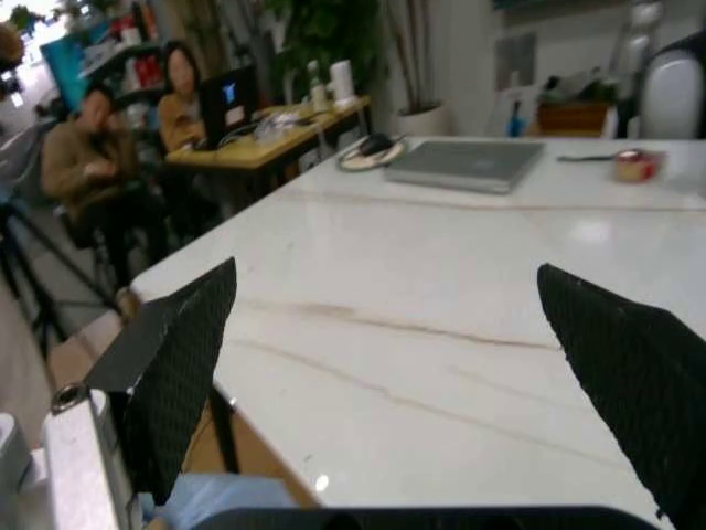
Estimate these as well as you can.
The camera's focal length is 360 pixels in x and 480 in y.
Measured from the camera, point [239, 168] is 162.3 cm away.
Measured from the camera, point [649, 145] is 68.3 cm away.
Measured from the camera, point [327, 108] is 185.7 cm away.
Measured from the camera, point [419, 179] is 80.8 cm away.
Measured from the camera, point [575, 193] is 61.6 cm away.
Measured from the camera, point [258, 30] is 321.4 cm away.
